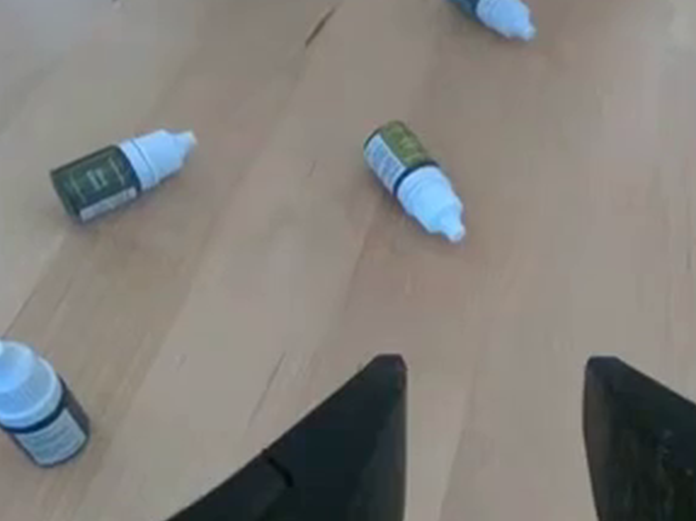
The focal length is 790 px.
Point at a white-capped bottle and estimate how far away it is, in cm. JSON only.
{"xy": [30, 405], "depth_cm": 19.0}
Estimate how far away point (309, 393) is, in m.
0.229
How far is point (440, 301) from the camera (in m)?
0.251
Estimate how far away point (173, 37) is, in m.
0.315
